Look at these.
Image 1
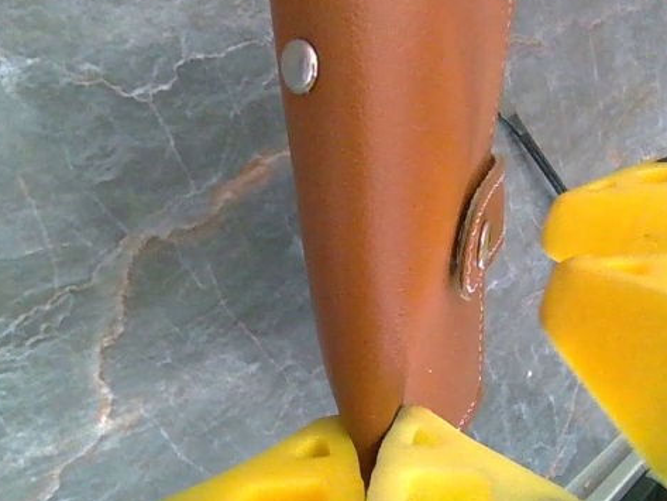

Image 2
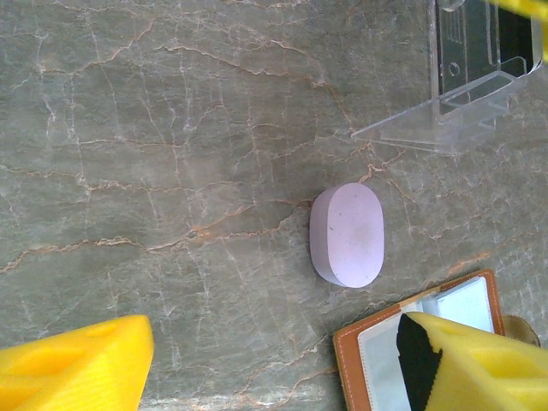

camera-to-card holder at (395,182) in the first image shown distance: 7 cm
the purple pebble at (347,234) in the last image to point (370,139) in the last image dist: 8 cm
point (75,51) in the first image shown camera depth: 11 cm
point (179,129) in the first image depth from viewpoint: 13 cm
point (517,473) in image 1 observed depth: 7 cm
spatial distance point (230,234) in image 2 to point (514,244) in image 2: 26 cm
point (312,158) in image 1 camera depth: 7 cm
